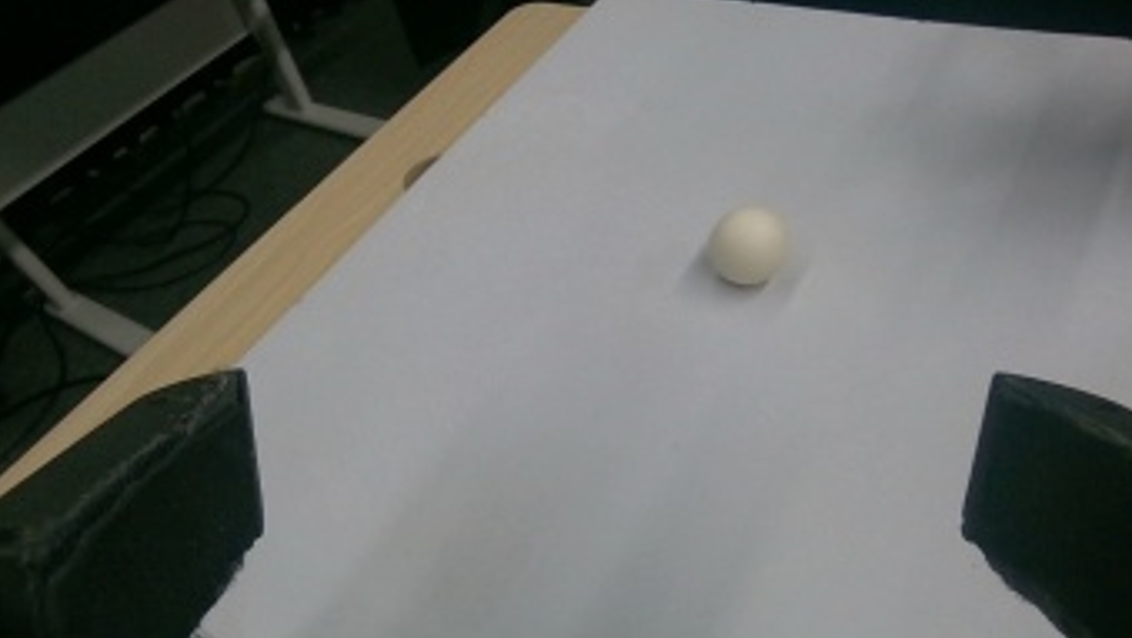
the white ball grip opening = 4 cm
